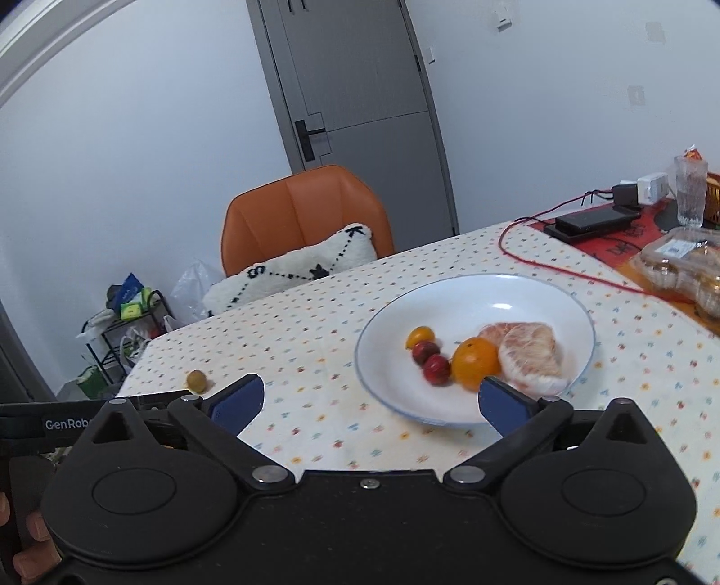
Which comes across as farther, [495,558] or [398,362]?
[398,362]

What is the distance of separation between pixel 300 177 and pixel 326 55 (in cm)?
110.6

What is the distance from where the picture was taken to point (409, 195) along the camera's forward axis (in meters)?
1.934

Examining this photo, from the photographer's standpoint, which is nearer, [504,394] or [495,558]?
[495,558]

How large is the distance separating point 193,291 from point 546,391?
1760 millimetres

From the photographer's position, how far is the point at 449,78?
144.4 centimetres

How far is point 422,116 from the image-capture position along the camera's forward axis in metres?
1.757

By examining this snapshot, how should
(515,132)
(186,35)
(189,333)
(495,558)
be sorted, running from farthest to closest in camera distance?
(186,35) > (515,132) > (189,333) > (495,558)

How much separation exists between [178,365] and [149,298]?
1.589 m

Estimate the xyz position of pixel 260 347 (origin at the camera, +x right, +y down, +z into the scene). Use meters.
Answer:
(-0.143, 0.066, 0.419)

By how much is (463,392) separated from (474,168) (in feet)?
5.262

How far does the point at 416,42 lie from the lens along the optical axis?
154.8cm

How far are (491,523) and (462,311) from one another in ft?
1.046

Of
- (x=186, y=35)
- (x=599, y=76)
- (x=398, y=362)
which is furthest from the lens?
(x=186, y=35)

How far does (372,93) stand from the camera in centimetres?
165.1

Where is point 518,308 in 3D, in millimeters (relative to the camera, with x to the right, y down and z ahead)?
(153, 12, 325)

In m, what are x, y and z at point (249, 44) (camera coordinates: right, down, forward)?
(-0.670, -1.396, 1.384)

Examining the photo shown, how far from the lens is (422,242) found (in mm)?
2069

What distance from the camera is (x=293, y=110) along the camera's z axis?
159.8 centimetres

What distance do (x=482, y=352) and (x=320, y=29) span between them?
1.973m

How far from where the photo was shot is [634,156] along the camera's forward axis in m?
0.653

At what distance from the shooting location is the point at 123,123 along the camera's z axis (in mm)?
1367

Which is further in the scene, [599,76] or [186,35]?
[186,35]
